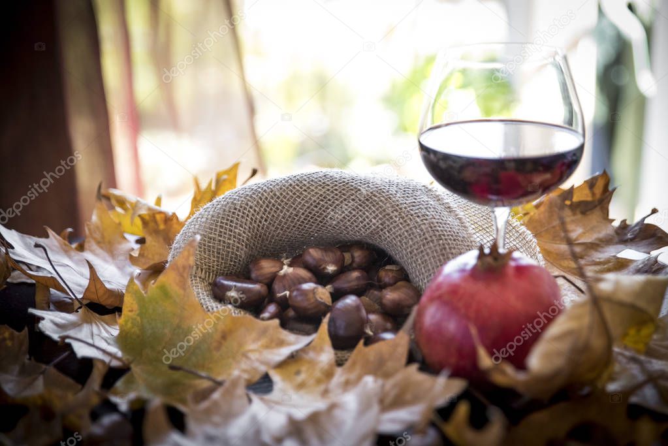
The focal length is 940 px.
From this photo, how wide is the wine glass? (in mm)
around 99 millimetres

Does the chestnut at (347,322) fit in 10 millimetres of space side to side?
no

Tell me how wide the pomegranate is. (in mm)
around 83 millimetres

What distance separates the pomegranate from the camera? (in mm)
around 514 millimetres

